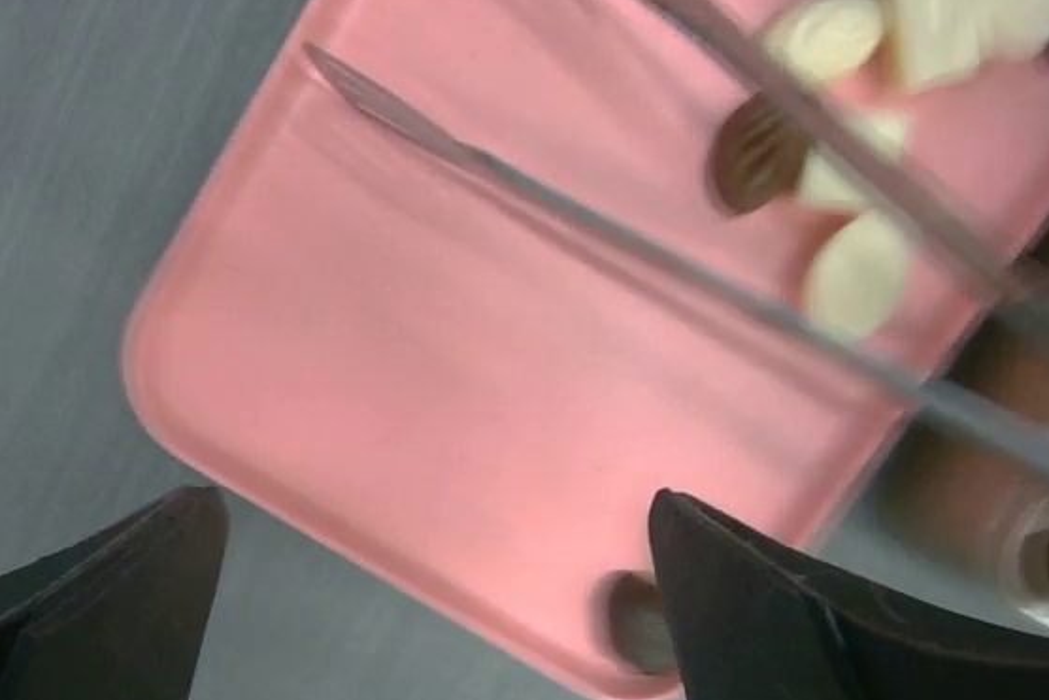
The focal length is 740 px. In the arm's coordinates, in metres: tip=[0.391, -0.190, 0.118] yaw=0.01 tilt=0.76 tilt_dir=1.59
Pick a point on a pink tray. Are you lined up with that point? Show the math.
Pink tray: pixel (461, 391)
Going straight down, the gripper lands at: (442, 435)
Error right in the image ~ 0.006 m
Error up in the image ~ 0.015 m
Image right, in the arm's axes = (cos(yaw), sin(yaw)) = (cos(0.01), sin(0.01)) = (1.000, 0.010)
Image up, in the arm's axes = (-sin(yaw), cos(yaw)) = (-0.010, 1.000)
Move = error right * image right + error up * image up = 0.006 * (1.000, 0.010) + 0.015 * (-0.010, 1.000) = (0.006, 0.015) m
Goal = tip + move = (0.391, -0.190) + (0.006, 0.015) = (0.397, -0.175) m
Length of the move = sqrt(0.006**2 + 0.015**2) = 0.016 m
Lined up (within 0.02 m)? 0.016 < 0.02, so yes
